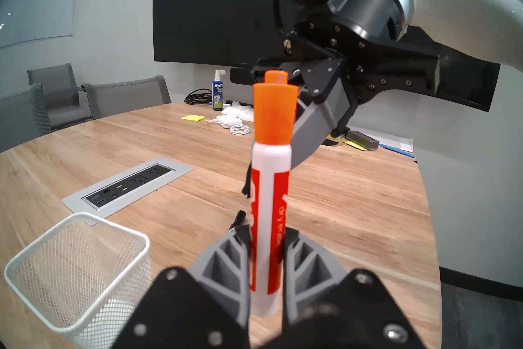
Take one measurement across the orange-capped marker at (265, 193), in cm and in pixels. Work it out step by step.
Real span ~ 1.7 cm
Edge pixels: (250, 193), (287, 194)
Span in pixels = sqrt((287 - 250)**2 + (194 - 193)**2) = 37 px
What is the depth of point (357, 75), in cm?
14.4
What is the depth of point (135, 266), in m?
0.15
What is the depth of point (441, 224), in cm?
103.1
